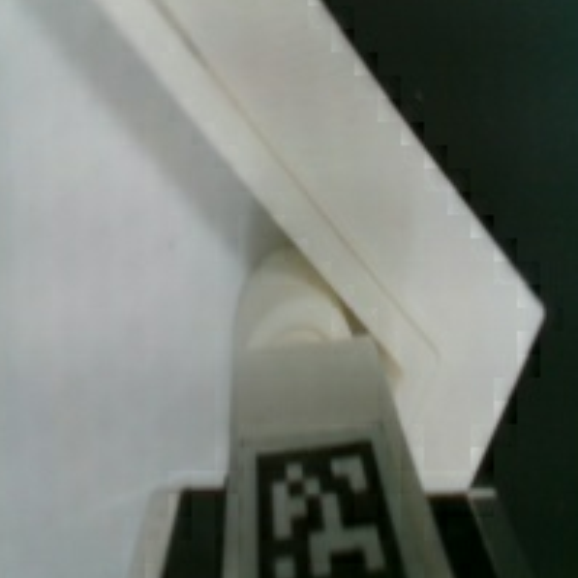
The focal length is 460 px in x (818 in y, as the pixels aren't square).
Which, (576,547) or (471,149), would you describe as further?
(576,547)

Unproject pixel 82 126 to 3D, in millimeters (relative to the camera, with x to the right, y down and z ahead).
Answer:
(-54, -24, 121)

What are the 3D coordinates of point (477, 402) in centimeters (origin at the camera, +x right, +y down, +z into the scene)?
(5.0, 1.7, 12.2)

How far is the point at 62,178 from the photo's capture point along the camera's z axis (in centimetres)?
12.3

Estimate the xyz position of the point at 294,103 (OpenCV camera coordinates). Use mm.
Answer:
(1, -24, 103)

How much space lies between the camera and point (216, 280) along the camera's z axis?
0.436 ft

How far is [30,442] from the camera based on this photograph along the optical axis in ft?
0.442

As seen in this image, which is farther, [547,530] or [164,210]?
[547,530]

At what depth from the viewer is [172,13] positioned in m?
0.097

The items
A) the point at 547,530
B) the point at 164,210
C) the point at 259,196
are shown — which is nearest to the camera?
the point at 259,196

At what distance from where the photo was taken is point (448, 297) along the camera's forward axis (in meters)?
0.115

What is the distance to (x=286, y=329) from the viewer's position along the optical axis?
11.6 cm

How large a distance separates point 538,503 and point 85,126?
0.163m

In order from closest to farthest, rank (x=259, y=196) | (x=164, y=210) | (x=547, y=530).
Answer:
(x=259, y=196), (x=164, y=210), (x=547, y=530)

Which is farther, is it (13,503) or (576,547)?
(576,547)

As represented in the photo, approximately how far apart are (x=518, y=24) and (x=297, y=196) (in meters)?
0.076

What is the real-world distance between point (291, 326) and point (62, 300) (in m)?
0.065

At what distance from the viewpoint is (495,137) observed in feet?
0.452

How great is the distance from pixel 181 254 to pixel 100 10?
0.041 meters

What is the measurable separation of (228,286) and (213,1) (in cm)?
5.0

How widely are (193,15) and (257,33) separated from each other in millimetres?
14

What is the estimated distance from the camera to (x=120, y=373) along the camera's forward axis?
0.441 ft

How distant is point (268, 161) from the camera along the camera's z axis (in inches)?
4.11
